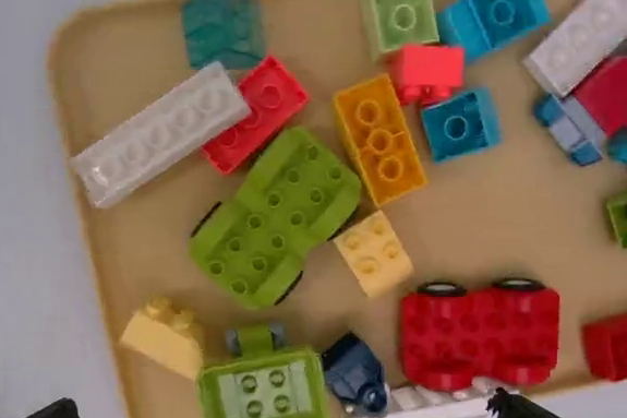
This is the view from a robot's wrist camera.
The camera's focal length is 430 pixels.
Would pulling the tan tray at pixel (x=509, y=207) to the left bring it closer to the centre of the photo? Answer in JSON.
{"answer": "yes"}
Right or left: which direction should I push the tan tray at pixel (x=509, y=207) to close its gap with the photo's centre line? Answer in JSON.
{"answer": "left"}
